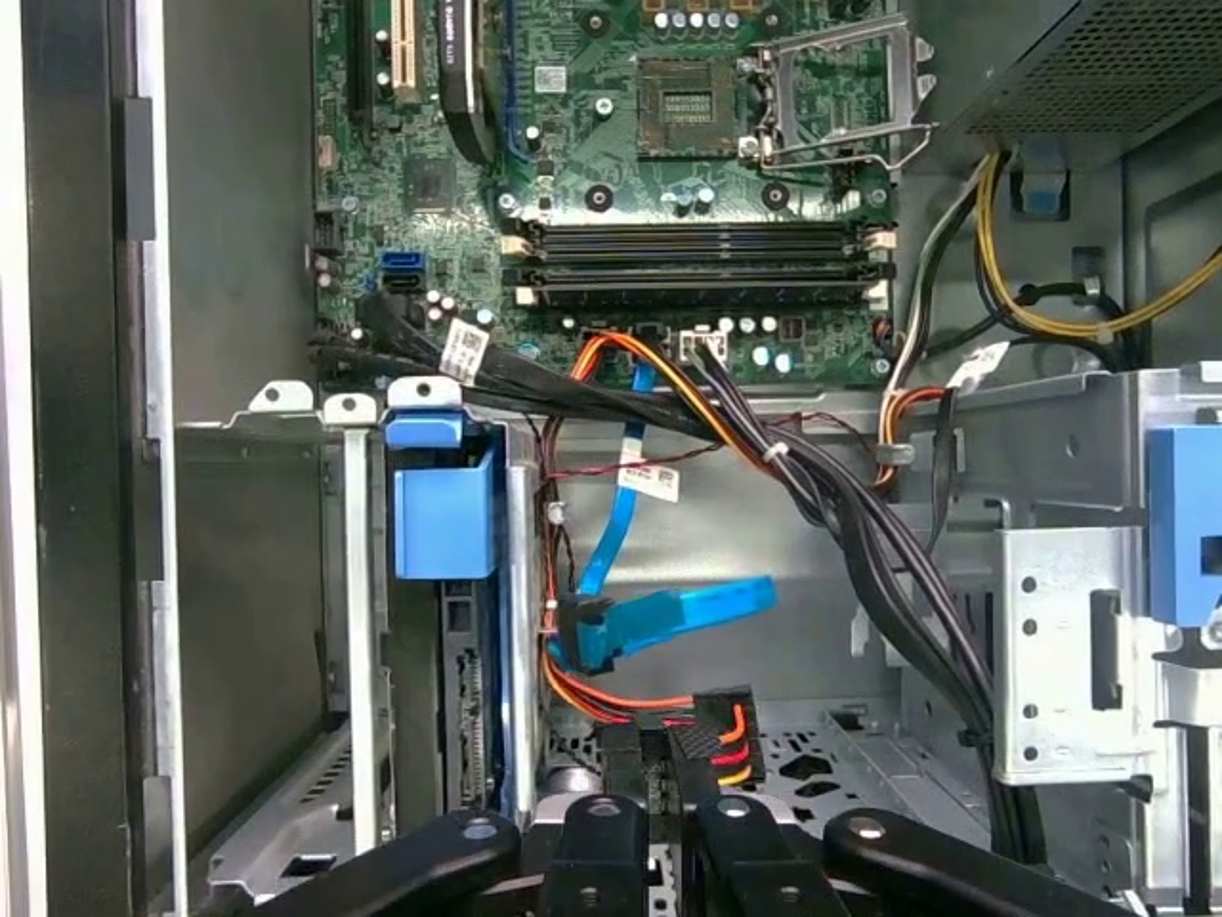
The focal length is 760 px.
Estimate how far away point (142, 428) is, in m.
0.167
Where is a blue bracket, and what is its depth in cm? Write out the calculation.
Pixel: (1180, 453)
Edges: (1184, 426), (1184, 625)
Span in the image = 625 - 426 = 199 px
Physical span ≈ 4.5 cm
Distance from the camera = focal length × physical span / span in the image = 760 × 4.5 / 199 = 17.2 cm
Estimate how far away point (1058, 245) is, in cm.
33.3
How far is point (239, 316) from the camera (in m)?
0.242
